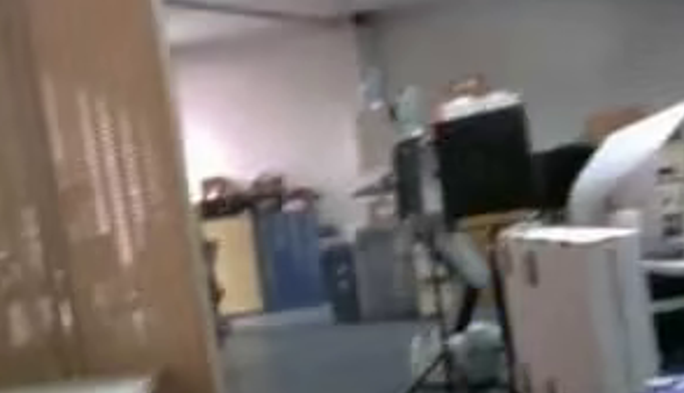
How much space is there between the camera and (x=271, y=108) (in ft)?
21.241

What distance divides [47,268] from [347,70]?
5072mm

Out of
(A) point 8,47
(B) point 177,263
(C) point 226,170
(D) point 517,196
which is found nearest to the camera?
(B) point 177,263

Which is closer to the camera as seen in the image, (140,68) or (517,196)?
(140,68)

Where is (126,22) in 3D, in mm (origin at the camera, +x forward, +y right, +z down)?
(1461, -393, -318)

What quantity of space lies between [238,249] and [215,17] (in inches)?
76.33

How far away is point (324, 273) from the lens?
6251 millimetres

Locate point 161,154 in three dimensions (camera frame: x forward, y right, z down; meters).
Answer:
(1.381, -0.314, -0.071)

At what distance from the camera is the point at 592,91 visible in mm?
6116

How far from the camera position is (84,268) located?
153.7cm

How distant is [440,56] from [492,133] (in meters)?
4.094

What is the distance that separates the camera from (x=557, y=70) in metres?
6.170

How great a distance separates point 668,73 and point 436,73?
1.854 m

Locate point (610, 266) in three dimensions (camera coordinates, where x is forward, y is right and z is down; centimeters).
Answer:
(142.4, 51.2, 13.3)

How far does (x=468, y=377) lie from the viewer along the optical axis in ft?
11.683

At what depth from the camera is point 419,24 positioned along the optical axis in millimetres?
6326

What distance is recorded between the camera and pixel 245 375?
461.1 centimetres

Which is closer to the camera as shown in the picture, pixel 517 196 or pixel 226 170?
pixel 517 196

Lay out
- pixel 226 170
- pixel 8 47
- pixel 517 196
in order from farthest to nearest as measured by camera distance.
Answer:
1. pixel 226 170
2. pixel 517 196
3. pixel 8 47

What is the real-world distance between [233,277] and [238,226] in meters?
0.421

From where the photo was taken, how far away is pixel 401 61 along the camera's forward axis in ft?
20.836

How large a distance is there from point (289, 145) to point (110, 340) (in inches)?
195.36
